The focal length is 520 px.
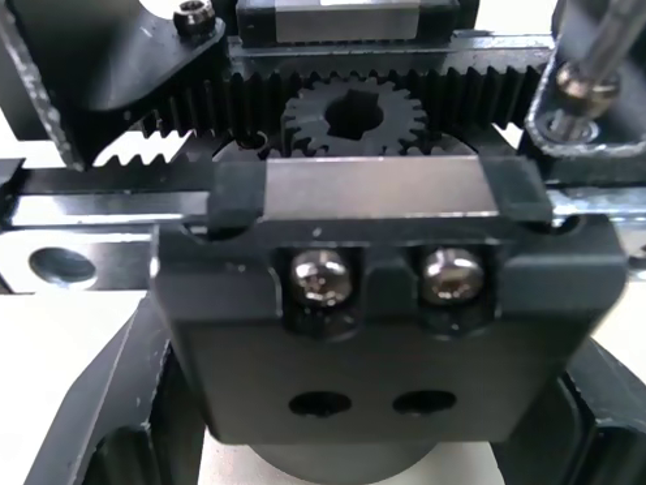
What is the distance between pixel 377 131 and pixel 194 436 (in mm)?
49

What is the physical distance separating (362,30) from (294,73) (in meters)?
0.011

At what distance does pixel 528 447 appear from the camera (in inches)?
2.79

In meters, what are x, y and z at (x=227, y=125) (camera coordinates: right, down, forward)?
(-0.013, -0.016, 0.070)

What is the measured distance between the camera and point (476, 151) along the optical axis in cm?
6.8

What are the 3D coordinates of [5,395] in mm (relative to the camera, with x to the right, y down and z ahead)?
(-67, 32, 104)

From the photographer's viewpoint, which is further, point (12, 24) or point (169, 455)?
point (169, 455)

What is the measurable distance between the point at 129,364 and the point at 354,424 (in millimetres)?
29

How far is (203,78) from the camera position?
0.213 feet

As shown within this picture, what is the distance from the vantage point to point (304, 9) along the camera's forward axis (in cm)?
6.6

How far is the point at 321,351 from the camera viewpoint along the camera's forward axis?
0.050 metres

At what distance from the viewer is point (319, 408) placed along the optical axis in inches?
2.24

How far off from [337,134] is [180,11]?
0.025m

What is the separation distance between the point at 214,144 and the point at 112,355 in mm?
31

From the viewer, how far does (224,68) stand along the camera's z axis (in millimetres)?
67

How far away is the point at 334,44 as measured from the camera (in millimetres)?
70

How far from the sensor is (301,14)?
0.067 meters

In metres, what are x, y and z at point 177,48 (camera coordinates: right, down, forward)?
(-0.018, -0.024, 0.063)

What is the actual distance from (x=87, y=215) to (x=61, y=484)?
0.093ft

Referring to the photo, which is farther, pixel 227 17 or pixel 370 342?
pixel 227 17
